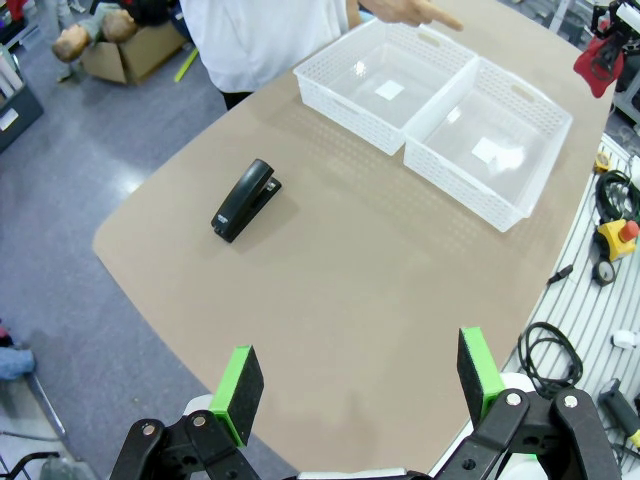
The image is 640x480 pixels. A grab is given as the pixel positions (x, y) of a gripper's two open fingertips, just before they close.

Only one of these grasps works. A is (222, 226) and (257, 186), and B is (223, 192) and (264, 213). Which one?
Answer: B

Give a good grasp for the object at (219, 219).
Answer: [[231, 184], [259, 216]]

